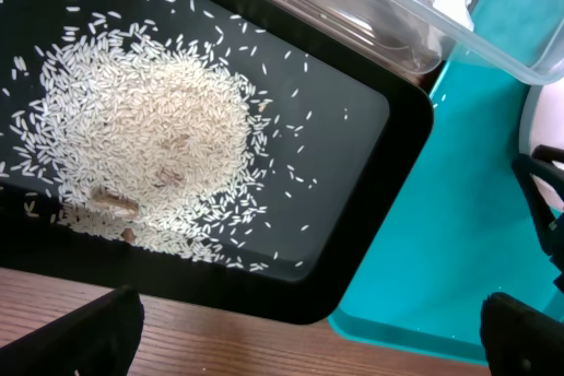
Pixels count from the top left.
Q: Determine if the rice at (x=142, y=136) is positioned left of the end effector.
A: yes
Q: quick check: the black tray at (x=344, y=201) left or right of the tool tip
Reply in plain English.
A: In the photo, the black tray at (x=344, y=201) is found to the right of the gripper.
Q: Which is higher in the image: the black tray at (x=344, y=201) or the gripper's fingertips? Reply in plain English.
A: In the image, the black tray at (x=344, y=201) appears higher than the gripper's fingertips.
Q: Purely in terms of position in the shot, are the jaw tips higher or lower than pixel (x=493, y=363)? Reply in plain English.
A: In the shot, the jaw tips appear higher than pixel (x=493, y=363).
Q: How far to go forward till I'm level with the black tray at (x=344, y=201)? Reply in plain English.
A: The black tray at (x=344, y=201) lies ahead of the gripper tips, along the gripper axis, by 176 millimetres.
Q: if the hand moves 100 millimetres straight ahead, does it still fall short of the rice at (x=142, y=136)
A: yes
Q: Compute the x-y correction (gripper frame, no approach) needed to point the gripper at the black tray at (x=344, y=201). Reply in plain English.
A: The sideways and vertical offset from the gripper's axis to the black tray at (x=344, y=201) is 25 millimetres right and 68 millimetres down.
